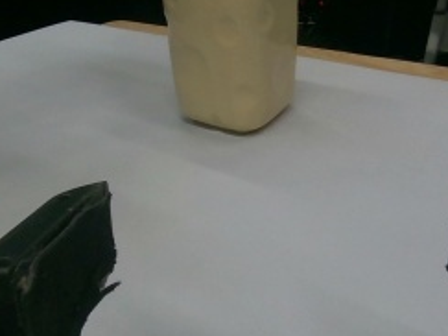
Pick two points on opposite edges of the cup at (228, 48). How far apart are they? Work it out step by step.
Physical span: about 9.7 cm
Opposite edges: (170, 48), (295, 48)
Span in pixels = 295 - 170 = 125 px
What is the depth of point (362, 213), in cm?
23.7
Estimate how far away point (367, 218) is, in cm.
23.3
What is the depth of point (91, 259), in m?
0.082
